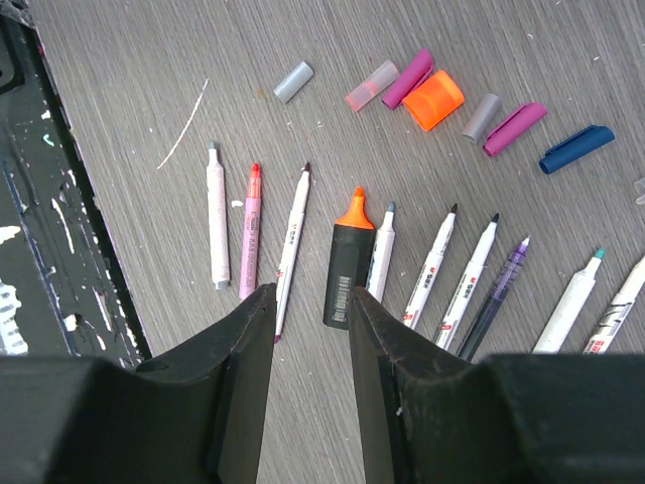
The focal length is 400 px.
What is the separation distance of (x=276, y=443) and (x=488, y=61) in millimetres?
316

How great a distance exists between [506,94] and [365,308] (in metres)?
0.216

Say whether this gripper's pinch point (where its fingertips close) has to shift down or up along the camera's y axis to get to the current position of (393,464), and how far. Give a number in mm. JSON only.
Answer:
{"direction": "down", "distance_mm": 20}

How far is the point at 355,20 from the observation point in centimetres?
27.5

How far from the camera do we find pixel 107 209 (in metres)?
0.324

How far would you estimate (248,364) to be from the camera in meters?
0.088

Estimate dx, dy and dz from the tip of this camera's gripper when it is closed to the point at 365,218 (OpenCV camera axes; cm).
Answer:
(3.5, -3.7, 12.2)

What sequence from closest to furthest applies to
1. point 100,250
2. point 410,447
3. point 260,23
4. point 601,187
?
point 410,447, point 601,187, point 260,23, point 100,250

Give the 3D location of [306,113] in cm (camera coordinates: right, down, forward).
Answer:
(-0.7, -9.6, 28.6)

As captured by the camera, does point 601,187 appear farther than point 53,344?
No

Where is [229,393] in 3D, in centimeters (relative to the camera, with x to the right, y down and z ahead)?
(-1.6, 2.6, 7.1)

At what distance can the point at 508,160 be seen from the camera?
0.261 meters

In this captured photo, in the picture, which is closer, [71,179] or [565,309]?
[565,309]

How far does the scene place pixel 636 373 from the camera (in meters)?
0.033

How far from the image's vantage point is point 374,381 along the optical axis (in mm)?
78

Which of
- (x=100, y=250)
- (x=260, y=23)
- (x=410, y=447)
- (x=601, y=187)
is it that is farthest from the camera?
(x=100, y=250)

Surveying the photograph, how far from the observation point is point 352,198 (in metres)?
0.273

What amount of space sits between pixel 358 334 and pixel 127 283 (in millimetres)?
274

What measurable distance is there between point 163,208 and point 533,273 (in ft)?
0.904

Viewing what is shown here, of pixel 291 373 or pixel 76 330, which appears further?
pixel 76 330

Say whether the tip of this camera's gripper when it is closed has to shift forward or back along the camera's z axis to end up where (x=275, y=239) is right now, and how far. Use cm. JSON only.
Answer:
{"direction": "forward", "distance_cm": 14.8}

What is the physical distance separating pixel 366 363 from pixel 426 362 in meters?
0.019

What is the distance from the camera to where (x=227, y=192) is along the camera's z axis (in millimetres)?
302

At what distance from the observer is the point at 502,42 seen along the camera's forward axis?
0.257 metres

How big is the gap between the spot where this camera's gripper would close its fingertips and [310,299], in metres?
0.147

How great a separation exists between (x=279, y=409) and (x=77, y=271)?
0.206 metres

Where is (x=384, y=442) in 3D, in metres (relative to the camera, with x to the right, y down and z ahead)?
(0.012, 0.033, 0.067)
